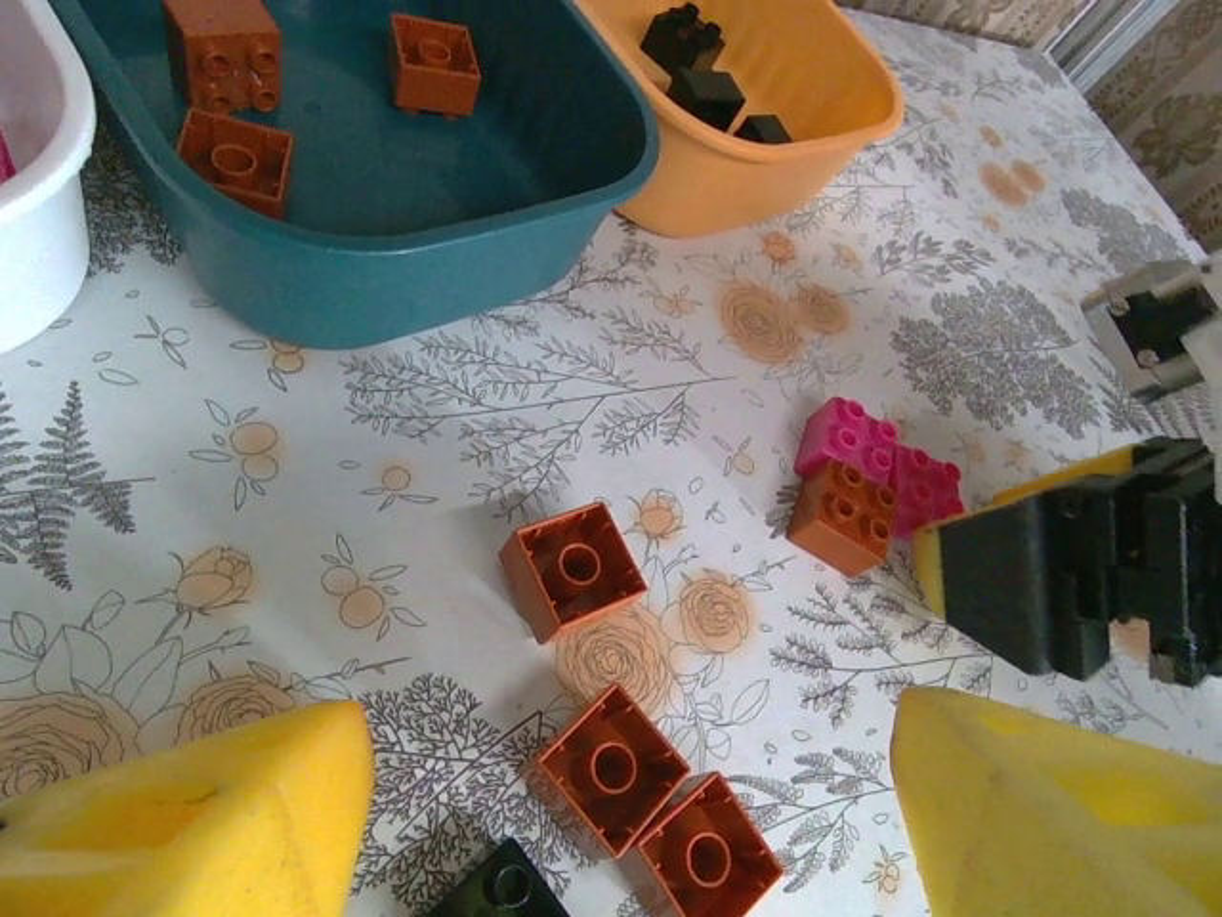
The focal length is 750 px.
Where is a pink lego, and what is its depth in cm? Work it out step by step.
Pixel: (842, 434)
Edges: (805, 435), (896, 444)
Apparent size = √((896 − 805)² + (444 − 435)²) = 91 px
True size ≈ 3.7 cm
Depth = focal length × true size ÷ apparent size = 750 × 3.7 ÷ 91 = 30.5 cm
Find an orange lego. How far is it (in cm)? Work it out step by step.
Pixel: (842, 520)
Edges: (798, 493), (888, 543)
Apparent size = √((888 − 798)² + (543 − 493)²) = 103 px
True size ≈ 3.7 cm
Depth = focal length × true size ÷ apparent size = 750 × 3.7 ÷ 103 = 26.9 cm
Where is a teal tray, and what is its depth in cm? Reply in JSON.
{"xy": [482, 190], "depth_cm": 30.1}
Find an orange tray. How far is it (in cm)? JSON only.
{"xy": [804, 67], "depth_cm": 38.5}
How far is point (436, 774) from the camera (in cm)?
19.8
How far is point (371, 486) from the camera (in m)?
0.230
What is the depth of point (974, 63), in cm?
58.5
